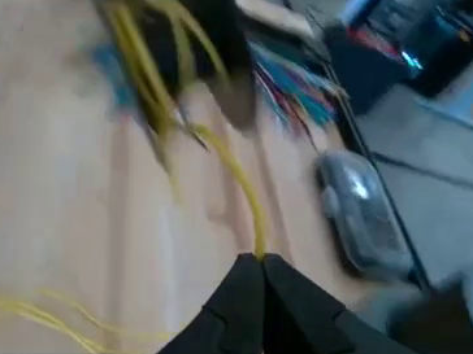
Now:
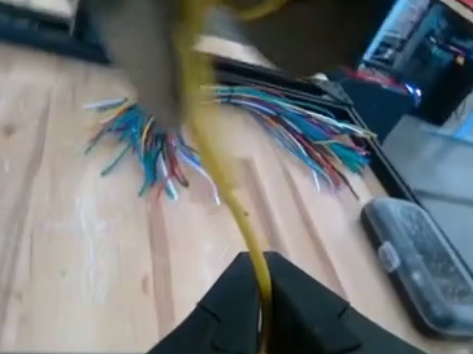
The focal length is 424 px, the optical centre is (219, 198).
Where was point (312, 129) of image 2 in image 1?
[285, 78]
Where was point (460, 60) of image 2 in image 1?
[464, 35]
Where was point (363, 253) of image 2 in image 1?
[309, 197]
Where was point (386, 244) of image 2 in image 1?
[329, 188]
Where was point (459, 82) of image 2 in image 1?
[458, 57]
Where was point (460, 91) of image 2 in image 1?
[456, 67]
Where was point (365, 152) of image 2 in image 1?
[333, 108]
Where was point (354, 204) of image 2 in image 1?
[310, 152]
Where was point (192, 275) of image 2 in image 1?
[146, 193]
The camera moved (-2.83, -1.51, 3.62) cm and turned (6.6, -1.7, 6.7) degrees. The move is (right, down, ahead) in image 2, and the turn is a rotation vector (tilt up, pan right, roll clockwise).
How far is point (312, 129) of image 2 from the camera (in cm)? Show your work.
Match in image 1: (285, 78)
Lens distortion: small
Without the rotation = (285, 78) rotated by (-6.6, 1.7, -6.7) degrees = (285, 121)
Disparity in x = 285 − 312 = -27 px
Pixels from centre = 285 − 219 = 66 px
Depth = (focal length × move right − pixels from centre × move ahead) ÷ disparity = (424 × (-2.83) − 66 × 3.62) ÷ (-27) = (-1199.92 − 238.92) ÷ (-27) = -1438.84 ÷ (-27) = 53.3 cm
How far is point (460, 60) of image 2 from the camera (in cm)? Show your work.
Match in image 1: (464, 35)
Lens distortion: small
Without the rotation = (464, 35) rotated by (-6.6, 1.7, -6.7) degrees = (453, 60)
Disparity in x = 453 − 460 = -7 px, too small to triangulate
Depth by eye ≈ 265.2 cm
